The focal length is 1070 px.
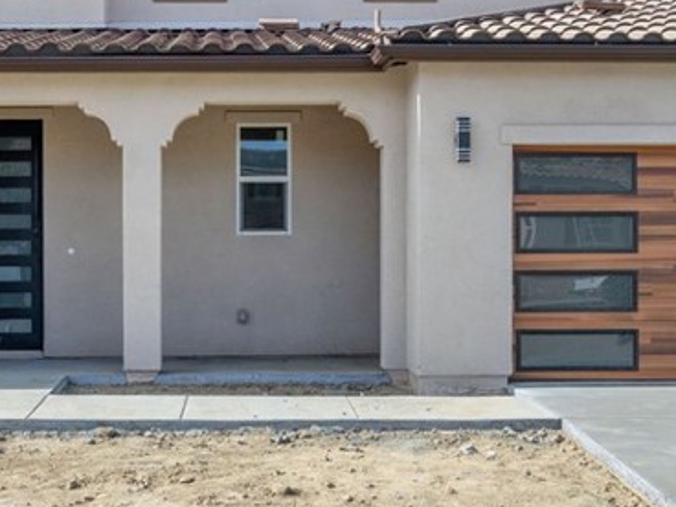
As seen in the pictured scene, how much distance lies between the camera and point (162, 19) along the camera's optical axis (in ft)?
42.2

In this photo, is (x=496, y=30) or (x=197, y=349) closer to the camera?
(x=496, y=30)

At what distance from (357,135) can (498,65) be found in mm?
2473

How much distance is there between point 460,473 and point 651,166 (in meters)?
4.25

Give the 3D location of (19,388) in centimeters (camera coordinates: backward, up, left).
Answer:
(-979, -123, 293)

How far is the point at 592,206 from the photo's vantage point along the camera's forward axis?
10.2 m

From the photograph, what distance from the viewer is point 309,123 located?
12.0 metres

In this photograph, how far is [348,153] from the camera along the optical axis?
12042mm

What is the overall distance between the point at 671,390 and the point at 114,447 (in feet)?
16.7

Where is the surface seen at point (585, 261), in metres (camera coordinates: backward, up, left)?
(-10.28, -0.06, -2.31)

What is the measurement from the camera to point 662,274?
10.3m

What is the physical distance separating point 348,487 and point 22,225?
20.6 ft

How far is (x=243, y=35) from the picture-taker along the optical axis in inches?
444

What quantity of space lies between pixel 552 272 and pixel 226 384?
3.29 m

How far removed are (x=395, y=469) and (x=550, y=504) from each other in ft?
4.23

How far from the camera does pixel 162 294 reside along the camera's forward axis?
1164 centimetres

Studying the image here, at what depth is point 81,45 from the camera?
1013 cm

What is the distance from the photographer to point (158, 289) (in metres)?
10.6

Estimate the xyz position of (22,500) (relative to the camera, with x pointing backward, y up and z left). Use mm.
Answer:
(-6592, -1505, 1935)
